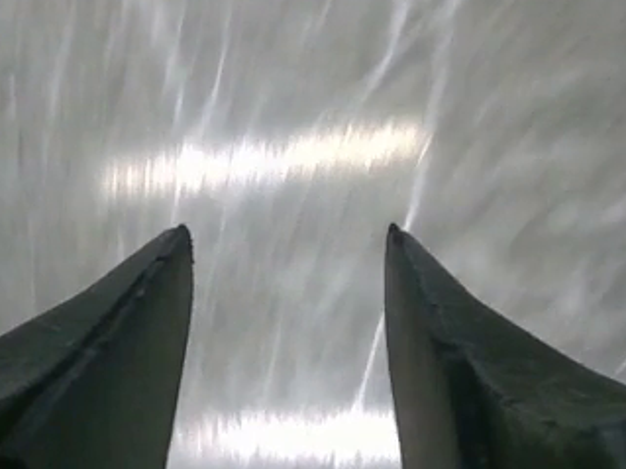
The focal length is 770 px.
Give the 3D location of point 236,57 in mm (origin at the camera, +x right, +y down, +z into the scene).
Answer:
(-33, -77, 327)

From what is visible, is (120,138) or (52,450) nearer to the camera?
(52,450)

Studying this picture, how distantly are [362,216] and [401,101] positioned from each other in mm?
49

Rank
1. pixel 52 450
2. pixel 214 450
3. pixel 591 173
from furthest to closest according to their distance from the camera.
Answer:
pixel 214 450 > pixel 591 173 > pixel 52 450

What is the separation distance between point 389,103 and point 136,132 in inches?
4.65

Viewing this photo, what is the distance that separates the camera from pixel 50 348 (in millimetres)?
90

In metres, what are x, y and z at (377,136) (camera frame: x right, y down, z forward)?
(0.026, -0.040, 0.310)

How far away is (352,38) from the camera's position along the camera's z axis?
309mm

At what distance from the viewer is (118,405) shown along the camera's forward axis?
0.100 meters

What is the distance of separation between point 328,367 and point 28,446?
0.856 feet

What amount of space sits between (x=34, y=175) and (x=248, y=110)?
11.6 centimetres

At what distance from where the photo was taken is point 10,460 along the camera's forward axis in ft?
0.216

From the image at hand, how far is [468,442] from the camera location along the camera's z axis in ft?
0.240

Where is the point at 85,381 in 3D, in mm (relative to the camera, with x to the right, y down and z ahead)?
(-25, 16, 85)

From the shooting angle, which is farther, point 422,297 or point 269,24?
point 269,24

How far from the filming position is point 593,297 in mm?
288

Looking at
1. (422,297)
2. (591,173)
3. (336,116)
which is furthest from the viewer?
(336,116)

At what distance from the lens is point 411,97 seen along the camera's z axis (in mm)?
304

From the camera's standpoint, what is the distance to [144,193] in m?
0.348

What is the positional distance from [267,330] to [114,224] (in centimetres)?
8.7

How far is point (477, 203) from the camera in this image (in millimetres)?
299

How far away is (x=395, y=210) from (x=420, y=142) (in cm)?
2.9

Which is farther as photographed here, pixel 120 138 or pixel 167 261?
pixel 120 138
